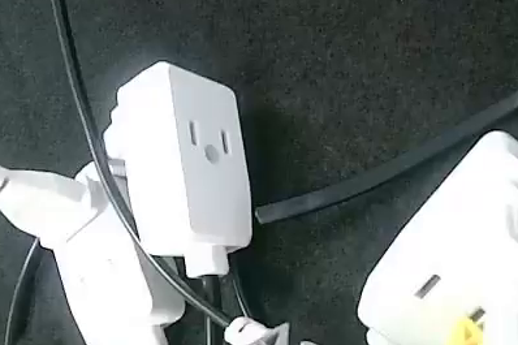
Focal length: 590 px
the white connector at (173, 130) distance from lens: 0.15 metres
the white connector at (173, 130) aperture needed: 0.03 metres
est. length of the white connector at (173, 130): 0.06 metres
